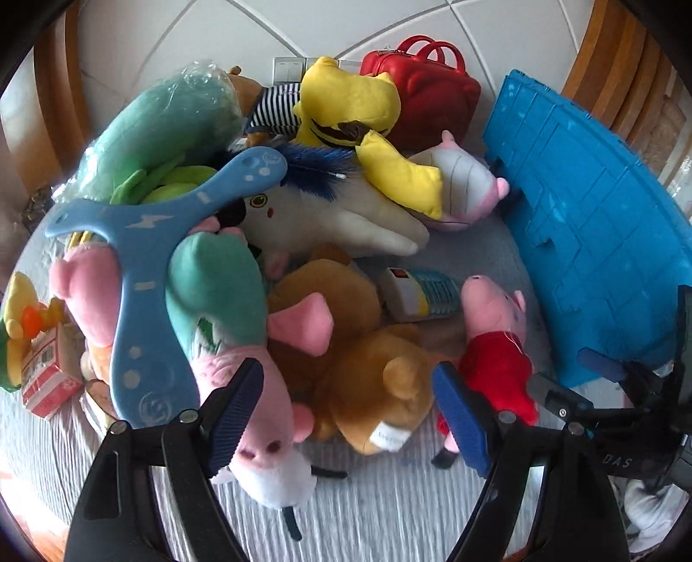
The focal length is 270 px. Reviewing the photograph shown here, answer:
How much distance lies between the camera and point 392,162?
277 mm

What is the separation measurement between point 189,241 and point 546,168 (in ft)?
1.504

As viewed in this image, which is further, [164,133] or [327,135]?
[327,135]

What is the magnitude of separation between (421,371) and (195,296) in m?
0.151

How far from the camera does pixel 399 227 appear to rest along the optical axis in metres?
0.294

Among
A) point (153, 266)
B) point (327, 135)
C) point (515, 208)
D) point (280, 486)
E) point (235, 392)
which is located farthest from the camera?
point (515, 208)

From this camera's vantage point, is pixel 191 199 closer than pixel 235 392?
No

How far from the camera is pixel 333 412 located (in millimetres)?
195

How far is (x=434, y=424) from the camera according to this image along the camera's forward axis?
255 millimetres

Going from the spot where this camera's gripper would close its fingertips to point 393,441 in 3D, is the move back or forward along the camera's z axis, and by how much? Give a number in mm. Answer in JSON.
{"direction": "forward", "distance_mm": 29}

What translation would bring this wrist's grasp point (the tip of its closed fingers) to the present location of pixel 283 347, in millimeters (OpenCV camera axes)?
(-46, 5, 60)

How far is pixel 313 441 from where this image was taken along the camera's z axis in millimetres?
231

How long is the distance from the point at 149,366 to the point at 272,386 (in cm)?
7.7

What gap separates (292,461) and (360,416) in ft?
0.227

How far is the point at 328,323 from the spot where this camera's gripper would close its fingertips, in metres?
0.058

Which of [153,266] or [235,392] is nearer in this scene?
[235,392]

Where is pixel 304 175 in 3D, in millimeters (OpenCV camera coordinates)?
(-44, -126, 264)

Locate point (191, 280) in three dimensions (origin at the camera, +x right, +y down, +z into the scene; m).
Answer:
(-0.095, -0.008, 0.145)

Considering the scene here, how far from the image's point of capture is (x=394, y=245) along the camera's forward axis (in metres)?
0.255

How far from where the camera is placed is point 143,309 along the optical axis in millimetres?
126

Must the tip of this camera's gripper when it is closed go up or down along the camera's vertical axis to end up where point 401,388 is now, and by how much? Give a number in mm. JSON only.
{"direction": "down", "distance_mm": 24}

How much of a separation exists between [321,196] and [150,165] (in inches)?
7.74

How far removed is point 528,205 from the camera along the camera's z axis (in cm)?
34.1

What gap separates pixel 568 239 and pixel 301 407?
37.4 cm

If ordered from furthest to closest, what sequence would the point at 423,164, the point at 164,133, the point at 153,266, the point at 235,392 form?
the point at 423,164 > the point at 164,133 > the point at 153,266 > the point at 235,392

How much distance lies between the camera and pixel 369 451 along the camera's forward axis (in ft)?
0.575

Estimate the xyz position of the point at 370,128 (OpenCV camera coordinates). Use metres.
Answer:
(0.030, -0.203, 0.281)
